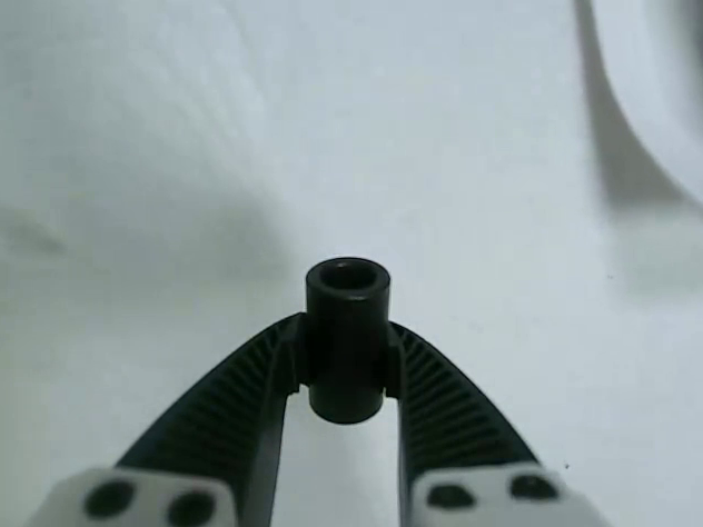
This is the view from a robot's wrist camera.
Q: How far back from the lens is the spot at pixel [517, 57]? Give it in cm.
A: Maybe 14.7 cm.
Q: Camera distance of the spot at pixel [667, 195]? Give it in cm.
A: Roughly 15.8 cm.
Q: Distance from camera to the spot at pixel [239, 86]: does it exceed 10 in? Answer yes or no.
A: no
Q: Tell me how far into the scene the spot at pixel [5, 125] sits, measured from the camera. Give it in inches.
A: About 6.2 in from the camera.
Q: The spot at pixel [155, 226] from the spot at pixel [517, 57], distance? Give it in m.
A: About 0.124 m.
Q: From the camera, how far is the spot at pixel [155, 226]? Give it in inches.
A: It's 6.5 in away.
